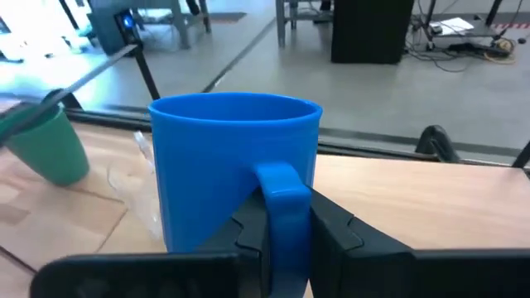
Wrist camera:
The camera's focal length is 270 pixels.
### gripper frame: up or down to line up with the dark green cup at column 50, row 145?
Move down.

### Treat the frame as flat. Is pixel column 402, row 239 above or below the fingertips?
Pixel column 402, row 239 appears below the fingertips in the frame.

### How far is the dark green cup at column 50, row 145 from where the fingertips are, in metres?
I'd put it at 0.372 metres.

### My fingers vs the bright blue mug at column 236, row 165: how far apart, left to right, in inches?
That's 0.8 inches to the left.

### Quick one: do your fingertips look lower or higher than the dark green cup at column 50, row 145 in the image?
The fingertips are lower in the image.

